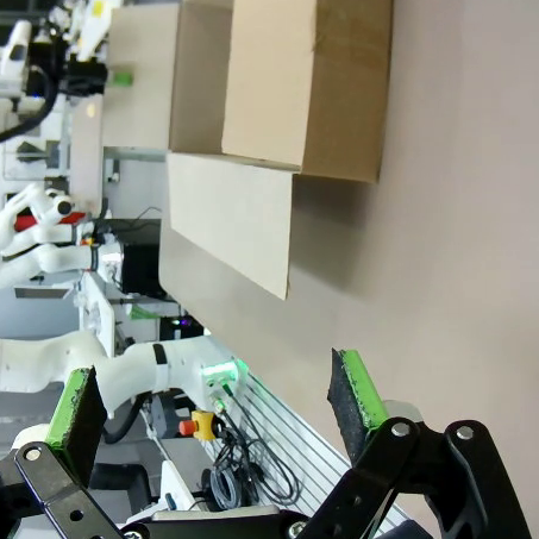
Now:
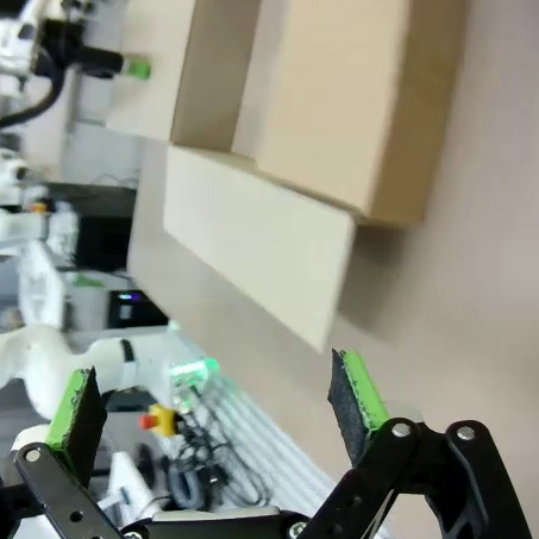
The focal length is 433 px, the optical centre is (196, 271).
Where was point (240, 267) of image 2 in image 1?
[224, 245]
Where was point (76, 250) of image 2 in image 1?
[122, 276]
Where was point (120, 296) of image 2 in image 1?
[173, 322]
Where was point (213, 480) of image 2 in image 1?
[250, 478]
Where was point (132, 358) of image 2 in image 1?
[165, 360]
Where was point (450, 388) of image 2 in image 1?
[424, 334]
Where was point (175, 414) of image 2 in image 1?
[214, 417]
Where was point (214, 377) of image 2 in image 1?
[245, 376]
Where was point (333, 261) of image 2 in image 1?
[285, 218]
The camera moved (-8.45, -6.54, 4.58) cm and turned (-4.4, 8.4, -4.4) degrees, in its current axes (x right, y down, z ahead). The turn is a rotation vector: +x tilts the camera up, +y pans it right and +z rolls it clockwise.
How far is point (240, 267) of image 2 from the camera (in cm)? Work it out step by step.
Match in image 1: (224, 245)
Lens distortion: small
Corrected for the turn = (224, 245) rotated by (4.4, -8.4, 4.4) degrees = (164, 211)
Disparity in x = 164 − 240 = -76 px
Pixels from centre = 164 − 196 = -32 px
Depth = (focal length × move right − pixels from centre × move ahead) / disparity = (433 × (-8.45) − (-32) × 4.58) / (-76) = (-3658.85 − (-146.56)) / (-76) = -3512.29 / (-76) = 46.2 cm
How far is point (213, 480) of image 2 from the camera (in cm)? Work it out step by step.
Match in image 1: (250, 478)
Lens distortion: too large to triangulate
Depth by eye ≈ 90.1 cm
